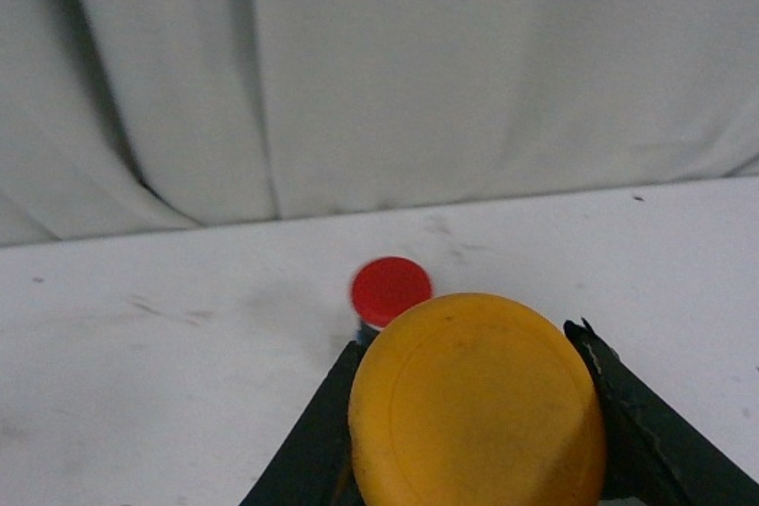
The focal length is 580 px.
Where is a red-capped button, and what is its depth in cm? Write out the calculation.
Pixel: (392, 284)
Edges: (355, 308), (420, 267)
Span in pixels = √((420 - 355)² + (308 - 267)²) = 77 px
Actual span ≈ 3.6 cm
Depth = focal length · actual span / span in pixels = 580 · 3.6 / 77 = 27.1 cm
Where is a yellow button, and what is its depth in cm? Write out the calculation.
Pixel: (476, 426)
Edges: (350, 426), (602, 426)
Span in pixels = 602 - 350 = 252 px
Actual span ≈ 3.5 cm
Depth = focal length · actual span / span in pixels = 580 · 3.5 / 252 = 8.1 cm
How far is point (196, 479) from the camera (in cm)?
27.6
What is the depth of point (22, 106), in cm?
25.9
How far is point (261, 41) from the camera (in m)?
0.255
